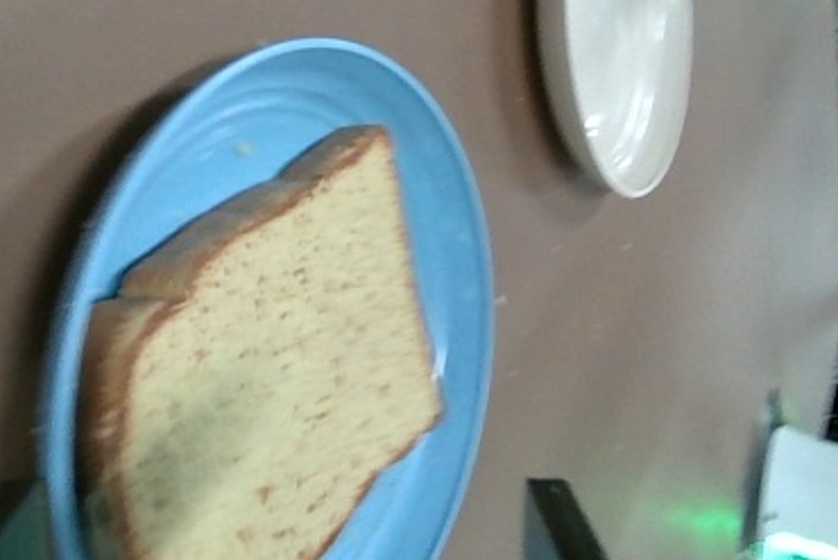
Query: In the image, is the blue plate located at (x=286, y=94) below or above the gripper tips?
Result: above
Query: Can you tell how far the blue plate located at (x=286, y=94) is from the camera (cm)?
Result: 27.0
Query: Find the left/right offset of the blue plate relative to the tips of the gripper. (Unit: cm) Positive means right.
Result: -0.7
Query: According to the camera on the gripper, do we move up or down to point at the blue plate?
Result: up
